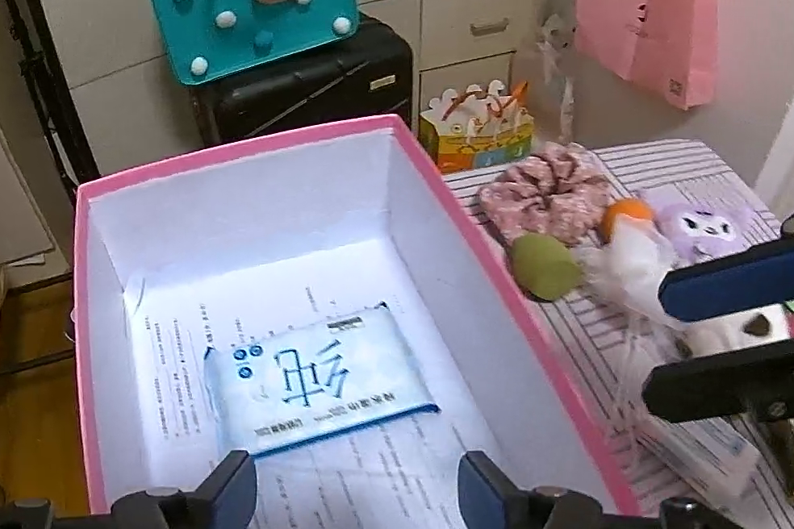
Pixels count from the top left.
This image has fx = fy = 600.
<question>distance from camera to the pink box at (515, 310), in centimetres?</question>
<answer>Close to 27.6 centimetres.</answer>
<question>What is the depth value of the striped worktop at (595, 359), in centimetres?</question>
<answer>37.8 centimetres from the camera.</answer>
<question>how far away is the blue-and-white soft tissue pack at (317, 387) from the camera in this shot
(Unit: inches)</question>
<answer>I'd estimate 13.8 inches.</answer>
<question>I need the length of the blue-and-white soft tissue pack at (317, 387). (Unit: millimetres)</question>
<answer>It comes to about 124 millimetres.</answer>
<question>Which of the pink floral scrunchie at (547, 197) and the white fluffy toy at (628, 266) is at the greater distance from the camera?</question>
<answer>The pink floral scrunchie lies farther out.</answer>
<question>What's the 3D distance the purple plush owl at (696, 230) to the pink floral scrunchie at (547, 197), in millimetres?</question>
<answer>I'd say 123 millimetres.</answer>
